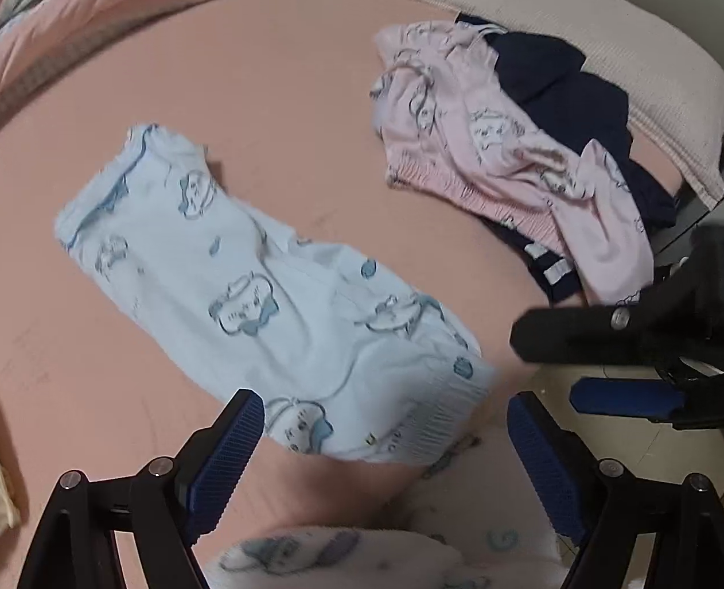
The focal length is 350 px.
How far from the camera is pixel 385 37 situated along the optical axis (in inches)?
13.00

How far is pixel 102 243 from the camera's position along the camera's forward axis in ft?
0.805

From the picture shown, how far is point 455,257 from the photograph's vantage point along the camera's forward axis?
24.7 cm

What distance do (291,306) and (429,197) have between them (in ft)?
0.449

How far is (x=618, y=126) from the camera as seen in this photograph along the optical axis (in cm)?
24.5

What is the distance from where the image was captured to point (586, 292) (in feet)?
0.714

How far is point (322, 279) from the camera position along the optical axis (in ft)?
0.752

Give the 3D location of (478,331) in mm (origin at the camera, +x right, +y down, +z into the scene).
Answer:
(76, 24, 225)

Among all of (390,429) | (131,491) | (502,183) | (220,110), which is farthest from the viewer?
(220,110)

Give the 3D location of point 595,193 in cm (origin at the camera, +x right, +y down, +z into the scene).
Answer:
(17.2, -7.6, 21.6)

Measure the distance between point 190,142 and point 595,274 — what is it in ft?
1.092

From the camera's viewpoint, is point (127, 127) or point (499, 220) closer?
point (499, 220)

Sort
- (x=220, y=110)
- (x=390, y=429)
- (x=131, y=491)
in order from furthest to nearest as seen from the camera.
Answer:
(x=220, y=110), (x=390, y=429), (x=131, y=491)

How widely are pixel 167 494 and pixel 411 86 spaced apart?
1.066 ft

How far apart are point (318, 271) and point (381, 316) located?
50mm

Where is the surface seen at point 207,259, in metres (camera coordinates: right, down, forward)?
(-0.108, -0.024, 0.232)

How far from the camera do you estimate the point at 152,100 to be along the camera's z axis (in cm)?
34.2

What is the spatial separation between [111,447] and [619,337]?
29.2 centimetres

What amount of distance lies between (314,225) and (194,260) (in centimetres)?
9.1

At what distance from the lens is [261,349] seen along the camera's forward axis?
8.45 inches

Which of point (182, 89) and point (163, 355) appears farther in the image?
point (182, 89)

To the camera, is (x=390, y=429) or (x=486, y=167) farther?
(x=486, y=167)

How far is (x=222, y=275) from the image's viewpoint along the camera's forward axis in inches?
9.02
